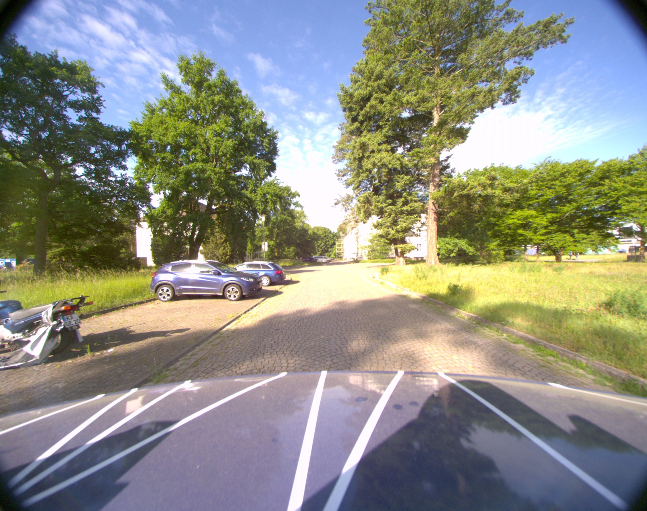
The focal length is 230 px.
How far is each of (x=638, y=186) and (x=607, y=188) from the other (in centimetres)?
202

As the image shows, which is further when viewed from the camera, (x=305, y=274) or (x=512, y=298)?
(x=305, y=274)

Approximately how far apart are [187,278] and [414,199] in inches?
735

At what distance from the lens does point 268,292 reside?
1172 cm

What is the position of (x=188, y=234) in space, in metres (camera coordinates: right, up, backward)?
(-15.02, 2.60, -25.03)

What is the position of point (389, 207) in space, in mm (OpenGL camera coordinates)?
(5620, 4407, -19847)

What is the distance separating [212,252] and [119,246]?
2117cm

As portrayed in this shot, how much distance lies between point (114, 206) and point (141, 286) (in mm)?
12416

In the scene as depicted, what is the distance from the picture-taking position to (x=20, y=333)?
3.53m

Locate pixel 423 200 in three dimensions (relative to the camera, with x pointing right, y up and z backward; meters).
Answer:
(9.70, 5.59, -22.21)

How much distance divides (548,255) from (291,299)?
61.9 meters

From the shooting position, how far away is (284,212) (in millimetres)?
64239

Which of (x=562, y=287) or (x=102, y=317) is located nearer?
(x=102, y=317)

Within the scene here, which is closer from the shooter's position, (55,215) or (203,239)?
(55,215)

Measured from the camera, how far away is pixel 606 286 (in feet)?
27.5

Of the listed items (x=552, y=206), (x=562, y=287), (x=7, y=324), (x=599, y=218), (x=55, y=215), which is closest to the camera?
(x=7, y=324)

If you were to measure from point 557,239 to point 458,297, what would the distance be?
30.5m

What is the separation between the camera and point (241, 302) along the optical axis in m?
9.32

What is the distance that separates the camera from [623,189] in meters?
18.7

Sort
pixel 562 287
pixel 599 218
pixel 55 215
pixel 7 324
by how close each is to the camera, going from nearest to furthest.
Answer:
pixel 7 324 < pixel 562 287 < pixel 55 215 < pixel 599 218

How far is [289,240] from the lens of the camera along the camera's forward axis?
62781 millimetres

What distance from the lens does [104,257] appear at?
24957 millimetres

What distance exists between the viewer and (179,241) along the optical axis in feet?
81.1
